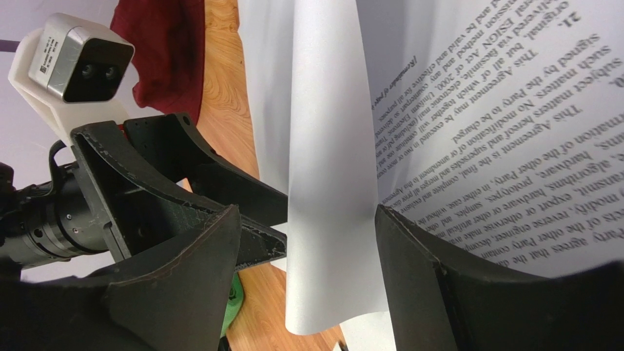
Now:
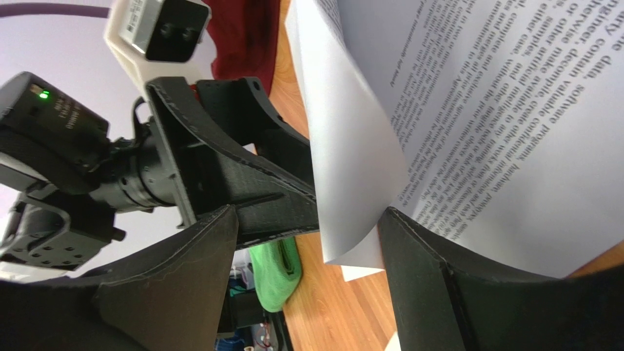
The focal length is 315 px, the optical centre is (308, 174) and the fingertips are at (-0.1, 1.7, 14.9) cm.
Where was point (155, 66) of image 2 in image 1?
[76, 109]
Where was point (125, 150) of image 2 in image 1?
[38, 198]
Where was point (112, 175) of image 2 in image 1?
[22, 228]
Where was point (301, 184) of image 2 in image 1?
[245, 220]
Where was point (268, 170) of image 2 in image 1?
[212, 209]
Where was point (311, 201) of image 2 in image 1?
[257, 235]
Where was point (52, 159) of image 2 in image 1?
out of view
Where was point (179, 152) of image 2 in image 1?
[113, 199]
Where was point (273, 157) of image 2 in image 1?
[210, 190]
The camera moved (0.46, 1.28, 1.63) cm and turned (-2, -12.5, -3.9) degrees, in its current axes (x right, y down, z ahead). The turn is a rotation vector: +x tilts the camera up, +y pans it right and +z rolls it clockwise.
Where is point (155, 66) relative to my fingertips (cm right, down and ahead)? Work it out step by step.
In image 1: (76, 109)
Lens distortion: small
With the camera's turn undone = (76, 109) rotated by (2, 12.5, 3.9) degrees = (172, 94)
Disparity in y = 94 - 66 = 28 px
Pixels from centre = 94 - 174 = -80 px
Depth = (focal length * move down - pixels from centre * move ahead) / disparity = (315 * 1.28 - (-80) * 1.63) / 28 = (403.2 - (-130.4)) / 28 = 533.6 / 28 = 19.1 cm
Right of the camera = (x - centre x) * depth / focal length = (155 - 308) * 19.1 / 315 = -9.3 cm
Down from the camera = (y - centre y) * depth / focal length = (66 - 174) * 19.1 / 315 = -6.5 cm
From the fingertips = (right, down, depth) - fingertips = (-9.3, -6.5, 19.1) - (-0.1, 1.7, 14.9) = (-9.2, -8.2, 4.2) cm
Between the fingers? no
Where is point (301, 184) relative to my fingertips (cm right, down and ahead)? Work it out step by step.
In image 1: (245, 220)
Lens distortion: small
With the camera's turn undone = (245, 220) rotated by (2, 12.5, 3.9) degrees = (312, 206)
Disparity in y = 206 - 184 = 22 px
Pixels from centre = 206 - 174 = 32 px
Depth = (focal length * move down - pixels from centre * move ahead) / disparity = (315 * 1.28 - 32 * 1.63) / 22 = (403.2 - 52.16) / 22 = 351.04 / 22 = 16.0 cm
Right of the camera = (x - centre x) * depth / focal length = (301 - 308) * 16.0 / 315 = -0.4 cm
Down from the camera = (y - centre y) * depth / focal length = (184 - 174) * 16.0 / 315 = 0.5 cm
From the fingertips = (right, down, depth) - fingertips = (-0.4, 0.5, 16.0) - (-0.1, 1.7, 14.9) = (-0.3, -1.2, 1.1) cm
Between the fingers? no
